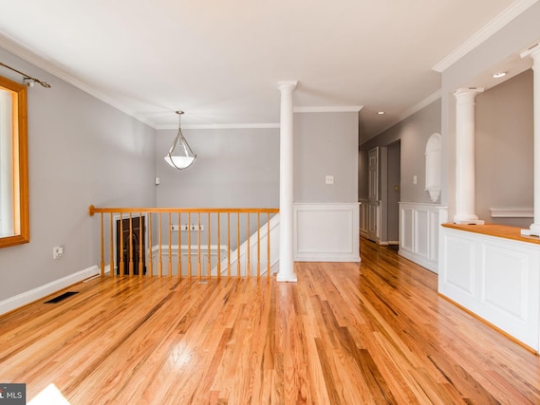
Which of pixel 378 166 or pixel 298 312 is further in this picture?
pixel 378 166

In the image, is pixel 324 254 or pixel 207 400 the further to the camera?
pixel 324 254

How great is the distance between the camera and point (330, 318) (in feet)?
7.61

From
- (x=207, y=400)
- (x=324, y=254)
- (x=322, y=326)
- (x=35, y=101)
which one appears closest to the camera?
(x=207, y=400)

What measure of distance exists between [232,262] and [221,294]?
201cm

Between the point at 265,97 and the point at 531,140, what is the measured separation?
2.88 metres

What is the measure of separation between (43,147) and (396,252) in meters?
5.22

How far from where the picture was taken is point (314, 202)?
4.38m

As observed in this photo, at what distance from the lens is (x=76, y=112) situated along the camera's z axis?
318 centimetres

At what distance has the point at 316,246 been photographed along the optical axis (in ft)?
14.3

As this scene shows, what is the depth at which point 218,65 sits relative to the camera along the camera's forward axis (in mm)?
2804

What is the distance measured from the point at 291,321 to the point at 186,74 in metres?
2.61

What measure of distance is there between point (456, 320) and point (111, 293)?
3.14 meters

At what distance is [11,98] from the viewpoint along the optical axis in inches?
94.9

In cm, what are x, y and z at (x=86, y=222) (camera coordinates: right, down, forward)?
(-218, 24, 338)

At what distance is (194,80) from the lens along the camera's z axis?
317cm

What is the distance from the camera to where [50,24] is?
2.09m

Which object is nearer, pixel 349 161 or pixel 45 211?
pixel 45 211

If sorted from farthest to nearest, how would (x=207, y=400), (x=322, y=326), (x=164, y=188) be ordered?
(x=164, y=188) → (x=322, y=326) → (x=207, y=400)

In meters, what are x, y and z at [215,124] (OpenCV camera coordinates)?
(-1.00, -1.43, 5.29)

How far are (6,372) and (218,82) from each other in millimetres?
2978

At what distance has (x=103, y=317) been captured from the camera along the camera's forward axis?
2309 millimetres

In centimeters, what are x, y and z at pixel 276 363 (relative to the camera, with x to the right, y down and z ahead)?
(4, 93, 167)
